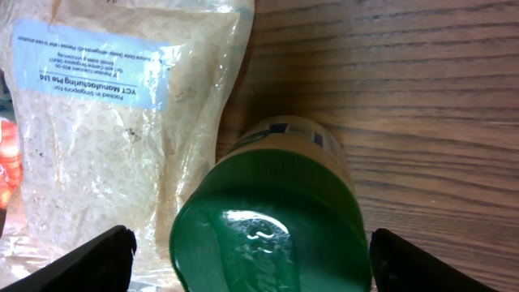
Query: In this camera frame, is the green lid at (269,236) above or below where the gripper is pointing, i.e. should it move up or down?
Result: up
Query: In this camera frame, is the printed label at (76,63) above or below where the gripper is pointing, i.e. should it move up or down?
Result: up
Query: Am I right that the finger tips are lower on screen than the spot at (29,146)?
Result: yes
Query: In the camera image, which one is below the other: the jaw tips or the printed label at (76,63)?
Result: the jaw tips
